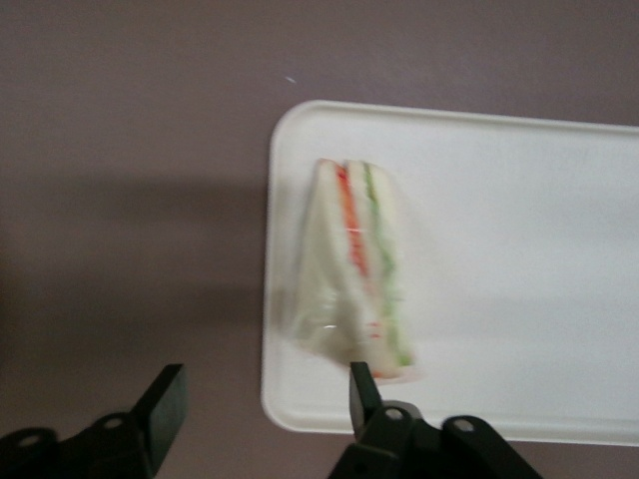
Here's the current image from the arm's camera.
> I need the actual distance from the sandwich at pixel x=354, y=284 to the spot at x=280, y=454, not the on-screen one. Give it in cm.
Around 19.4 centimetres, point to point.
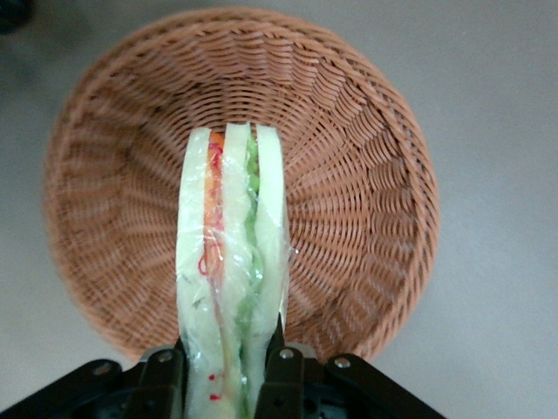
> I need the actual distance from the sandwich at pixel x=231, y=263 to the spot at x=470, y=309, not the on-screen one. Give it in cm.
Around 26.2 centimetres, point to point.
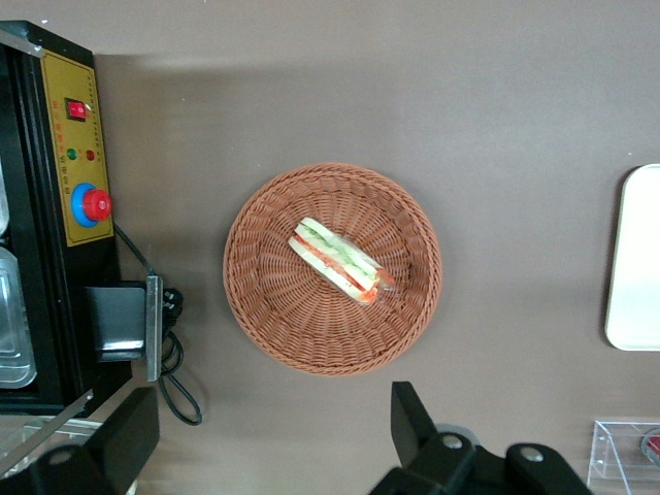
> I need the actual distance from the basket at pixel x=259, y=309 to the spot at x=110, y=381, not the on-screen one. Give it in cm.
Around 24.5 centimetres, point to point.
